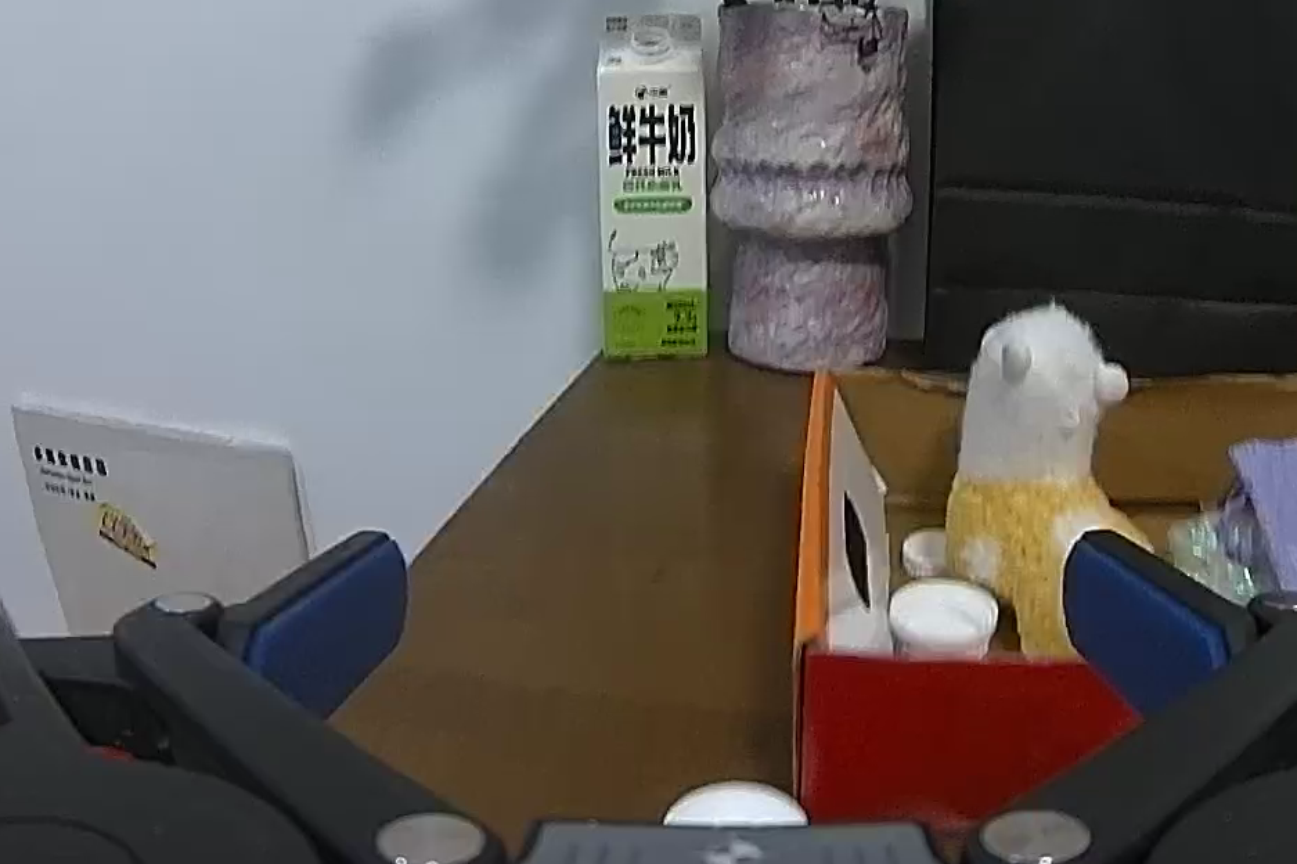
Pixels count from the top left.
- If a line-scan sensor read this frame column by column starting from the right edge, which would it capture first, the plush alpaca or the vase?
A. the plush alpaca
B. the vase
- A
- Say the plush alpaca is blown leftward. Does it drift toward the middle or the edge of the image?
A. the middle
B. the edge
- A
